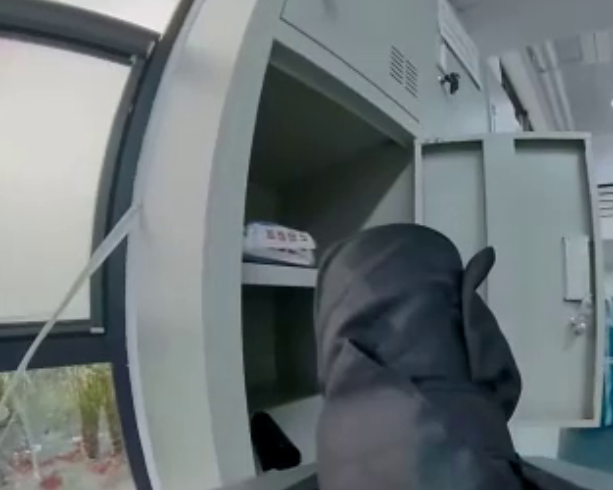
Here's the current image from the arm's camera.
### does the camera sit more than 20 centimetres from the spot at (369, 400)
No.

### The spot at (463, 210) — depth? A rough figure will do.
About 37 centimetres.

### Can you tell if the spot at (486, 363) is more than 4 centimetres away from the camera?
Yes.

